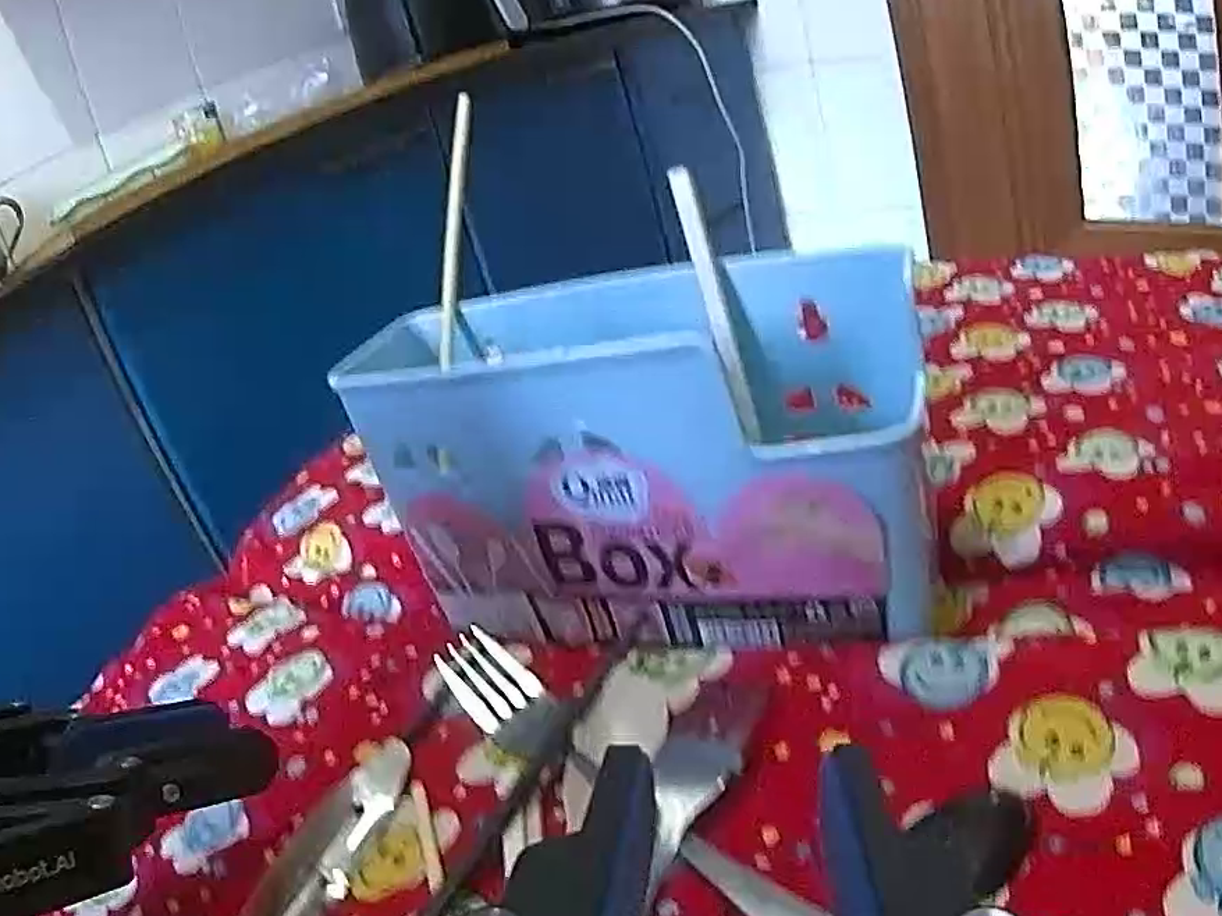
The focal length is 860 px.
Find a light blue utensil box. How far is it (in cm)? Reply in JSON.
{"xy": [576, 483], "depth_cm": 25.3}
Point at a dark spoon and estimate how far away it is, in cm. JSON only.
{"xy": [987, 828], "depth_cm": 19.4}
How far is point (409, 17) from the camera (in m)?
0.994
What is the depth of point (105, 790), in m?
0.150
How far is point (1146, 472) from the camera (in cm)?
29.4
